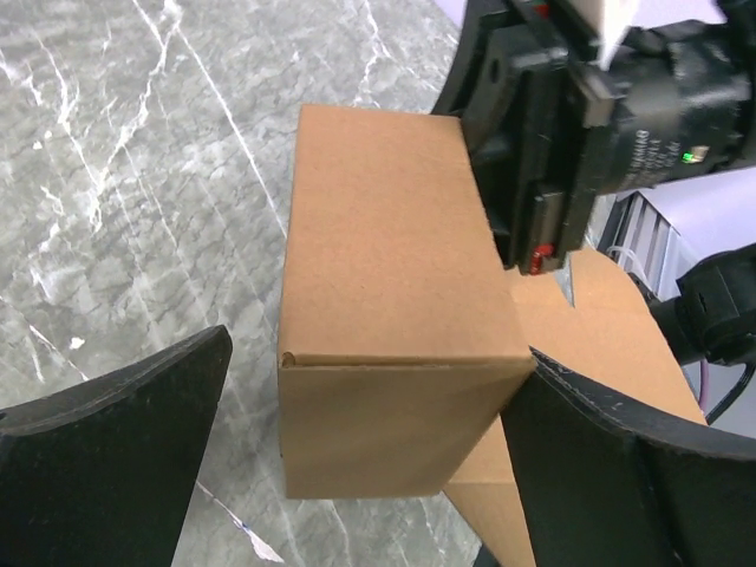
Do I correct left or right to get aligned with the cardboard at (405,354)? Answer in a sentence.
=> Aligning the TCP with the cardboard at (405,354) requires a shift to the right.
